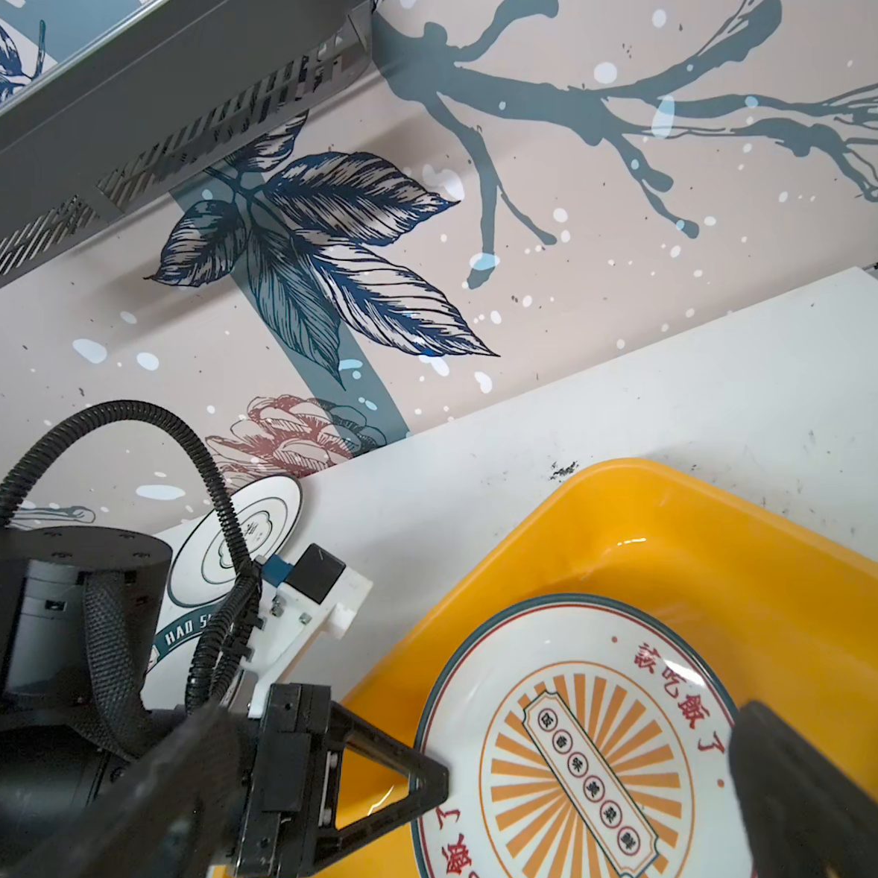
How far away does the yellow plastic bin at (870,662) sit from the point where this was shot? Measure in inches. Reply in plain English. The z-distance from the camera to the yellow plastic bin is 10.5 inches.
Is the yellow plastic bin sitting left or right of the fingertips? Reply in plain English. The side of the gripper that the yellow plastic bin is on is the right.
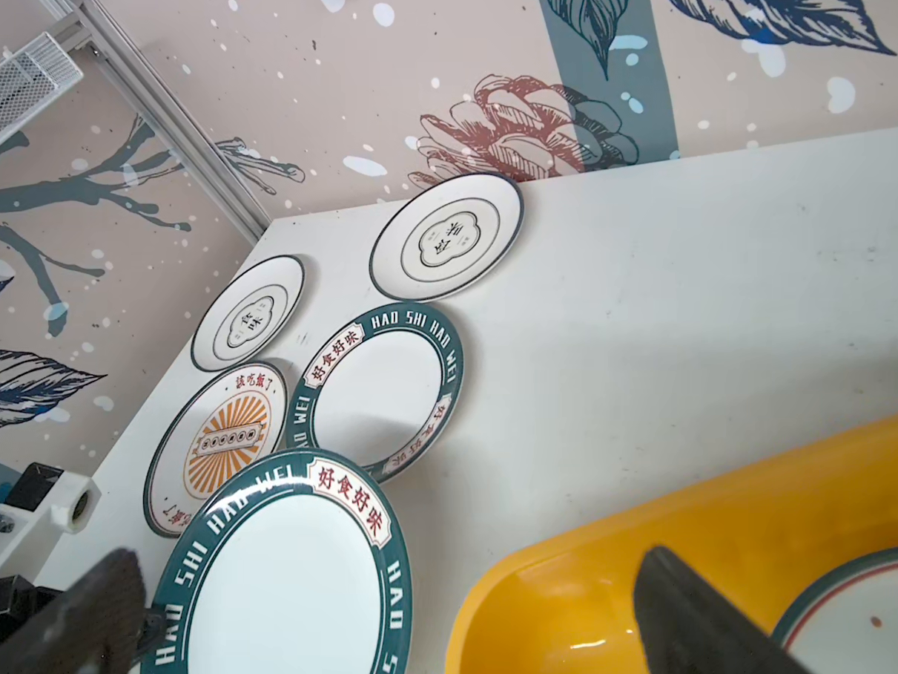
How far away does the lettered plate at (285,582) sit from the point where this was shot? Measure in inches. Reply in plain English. The z-distance from the camera to the lettered plate at (285,582) is 12.4 inches.
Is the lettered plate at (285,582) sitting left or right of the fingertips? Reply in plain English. The side of the gripper that the lettered plate at (285,582) is on is the left.
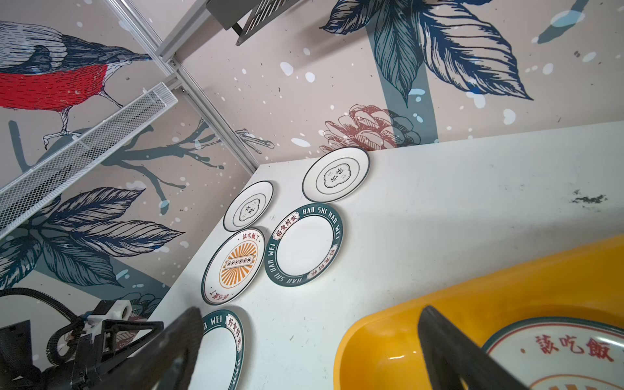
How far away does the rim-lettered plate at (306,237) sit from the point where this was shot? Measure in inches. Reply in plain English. The z-distance from the camera to the rim-lettered plate at (306,237) is 18.2 inches.
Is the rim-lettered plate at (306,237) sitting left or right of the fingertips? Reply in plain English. The side of the gripper that the rim-lettered plate at (306,237) is on is the left.
